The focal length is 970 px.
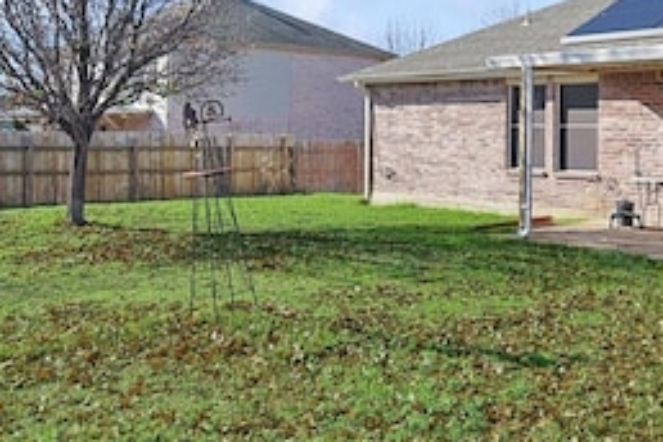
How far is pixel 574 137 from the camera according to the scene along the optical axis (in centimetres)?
1591

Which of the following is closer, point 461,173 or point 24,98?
point 24,98

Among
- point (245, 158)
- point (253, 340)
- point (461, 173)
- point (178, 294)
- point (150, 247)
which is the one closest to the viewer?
point (253, 340)

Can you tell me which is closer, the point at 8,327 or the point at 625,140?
the point at 8,327

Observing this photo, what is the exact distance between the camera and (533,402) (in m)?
5.92

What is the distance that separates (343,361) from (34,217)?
11861 mm

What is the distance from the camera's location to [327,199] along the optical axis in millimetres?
21710

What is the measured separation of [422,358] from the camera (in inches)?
271

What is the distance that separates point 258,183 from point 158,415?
1819 centimetres

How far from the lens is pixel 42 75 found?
1462 cm

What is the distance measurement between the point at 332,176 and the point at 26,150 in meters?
7.63

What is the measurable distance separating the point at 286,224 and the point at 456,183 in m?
3.67

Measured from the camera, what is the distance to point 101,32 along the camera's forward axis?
567 inches

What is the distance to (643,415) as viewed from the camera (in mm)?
5603

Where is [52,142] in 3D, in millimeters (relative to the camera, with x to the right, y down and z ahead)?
(-5970, -1734, 21450)

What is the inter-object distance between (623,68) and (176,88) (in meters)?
6.99

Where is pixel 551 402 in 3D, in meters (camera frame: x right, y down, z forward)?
(1.34, 1.09, 5.91)

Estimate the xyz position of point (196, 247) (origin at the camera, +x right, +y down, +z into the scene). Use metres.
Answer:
(-1.68, 0.32, 12.57)

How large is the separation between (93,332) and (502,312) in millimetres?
3369

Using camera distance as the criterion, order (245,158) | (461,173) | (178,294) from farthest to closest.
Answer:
1. (245,158)
2. (461,173)
3. (178,294)

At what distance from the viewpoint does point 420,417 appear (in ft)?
18.9

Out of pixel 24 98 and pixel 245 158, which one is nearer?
pixel 24 98

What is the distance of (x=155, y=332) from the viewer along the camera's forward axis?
7.96 metres
